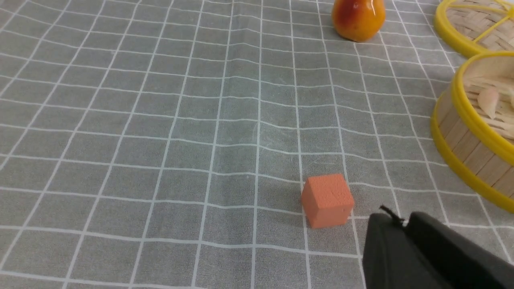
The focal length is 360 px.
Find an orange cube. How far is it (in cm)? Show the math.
Pixel: (327, 199)
Edge pixels: (324, 175), (330, 226)
Size in the image = sqrt((330 - 324)^2 + (226 - 175)^2) = 51 px
Actual size ≈ 4.8 cm
Depth = focal length * actual size / size in the image = 360 * 4.8 / 51 = 33.9 cm
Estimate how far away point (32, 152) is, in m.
0.367
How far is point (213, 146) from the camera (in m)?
0.395
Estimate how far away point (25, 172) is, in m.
0.350
